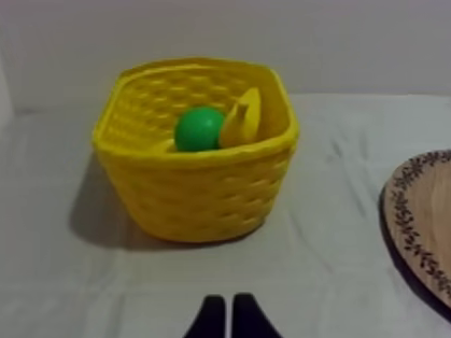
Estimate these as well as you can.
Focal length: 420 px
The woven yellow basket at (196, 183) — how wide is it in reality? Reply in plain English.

To fit around the woven yellow basket at (196, 183), the fingers should spread 6.9 inches.

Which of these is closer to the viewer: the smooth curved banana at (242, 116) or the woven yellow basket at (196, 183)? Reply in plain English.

Checking the smooth curved banana at (242, 116) against the woven yellow basket at (196, 183), the one with less depth is the woven yellow basket.

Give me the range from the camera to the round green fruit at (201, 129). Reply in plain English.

Relative to the camera, the round green fruit at (201, 129) sits at a depth of 18.5 inches.

